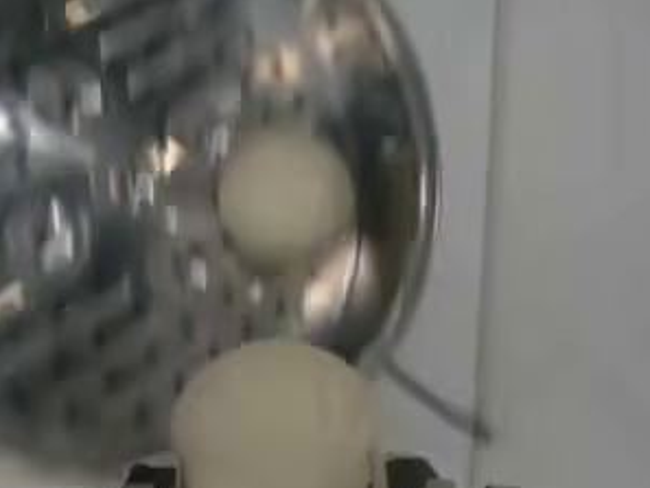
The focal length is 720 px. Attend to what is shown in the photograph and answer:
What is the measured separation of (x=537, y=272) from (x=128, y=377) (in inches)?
15.94

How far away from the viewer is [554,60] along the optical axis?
696 mm

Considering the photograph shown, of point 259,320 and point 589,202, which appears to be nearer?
point 259,320

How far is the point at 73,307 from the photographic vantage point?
356 millimetres

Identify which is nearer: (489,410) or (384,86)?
(384,86)

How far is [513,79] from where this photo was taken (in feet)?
2.284

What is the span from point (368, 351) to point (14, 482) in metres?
0.263

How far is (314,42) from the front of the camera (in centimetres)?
40.5

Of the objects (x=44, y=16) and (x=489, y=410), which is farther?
(x=489, y=410)

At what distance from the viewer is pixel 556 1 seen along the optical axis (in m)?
0.708

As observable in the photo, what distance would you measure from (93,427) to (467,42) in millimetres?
509

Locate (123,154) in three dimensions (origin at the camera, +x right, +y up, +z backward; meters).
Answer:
(-0.108, 0.048, -0.381)

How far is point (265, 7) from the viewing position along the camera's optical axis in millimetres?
406

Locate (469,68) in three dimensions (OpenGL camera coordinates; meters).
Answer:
(0.129, 0.158, -0.693)

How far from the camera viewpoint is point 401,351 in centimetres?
60.2

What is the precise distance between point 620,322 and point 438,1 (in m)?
0.329

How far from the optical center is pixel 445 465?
1.952 feet

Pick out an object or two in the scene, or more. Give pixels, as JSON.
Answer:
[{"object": "held bun", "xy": [274, 438]}]
